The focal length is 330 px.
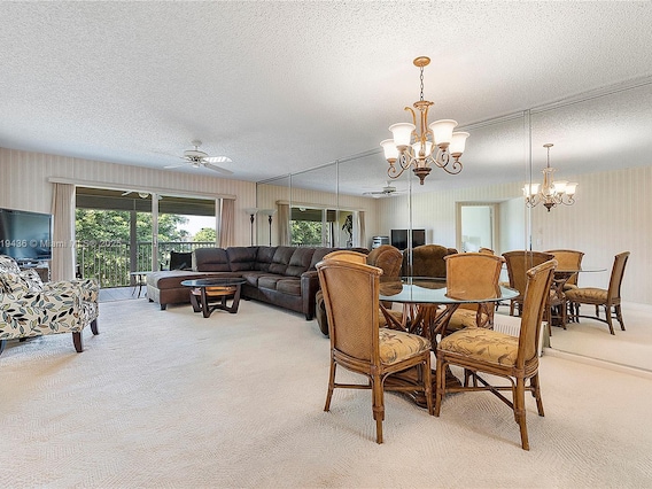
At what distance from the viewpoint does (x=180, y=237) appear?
7466 mm

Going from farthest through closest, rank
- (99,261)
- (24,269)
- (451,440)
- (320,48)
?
(99,261) > (24,269) > (320,48) > (451,440)

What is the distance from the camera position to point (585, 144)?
3205mm

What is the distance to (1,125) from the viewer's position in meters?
4.09

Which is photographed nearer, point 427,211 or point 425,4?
point 425,4

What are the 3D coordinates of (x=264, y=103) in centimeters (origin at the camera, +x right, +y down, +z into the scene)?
(-61, -141, 333)

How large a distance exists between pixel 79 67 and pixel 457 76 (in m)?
3.01

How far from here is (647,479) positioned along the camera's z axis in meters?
1.37

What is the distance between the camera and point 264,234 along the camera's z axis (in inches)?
309

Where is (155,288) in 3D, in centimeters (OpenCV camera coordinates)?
(-268, 70, 534)

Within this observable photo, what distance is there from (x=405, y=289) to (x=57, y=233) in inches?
236

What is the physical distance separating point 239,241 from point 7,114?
4404 mm

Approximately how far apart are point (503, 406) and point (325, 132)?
11.4 feet

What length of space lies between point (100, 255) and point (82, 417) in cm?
618

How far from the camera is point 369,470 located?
1.49 m

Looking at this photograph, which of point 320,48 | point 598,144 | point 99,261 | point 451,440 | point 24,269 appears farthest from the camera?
point 99,261

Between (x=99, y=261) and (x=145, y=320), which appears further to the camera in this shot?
(x=99, y=261)

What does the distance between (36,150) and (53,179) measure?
465 millimetres

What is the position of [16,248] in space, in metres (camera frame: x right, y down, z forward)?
(-3.71, 0.05, 4.16)

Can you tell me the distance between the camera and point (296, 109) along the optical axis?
11.3 feet

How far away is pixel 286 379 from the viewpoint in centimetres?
251

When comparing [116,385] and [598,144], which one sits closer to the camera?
[116,385]

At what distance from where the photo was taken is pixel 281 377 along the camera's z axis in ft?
8.38
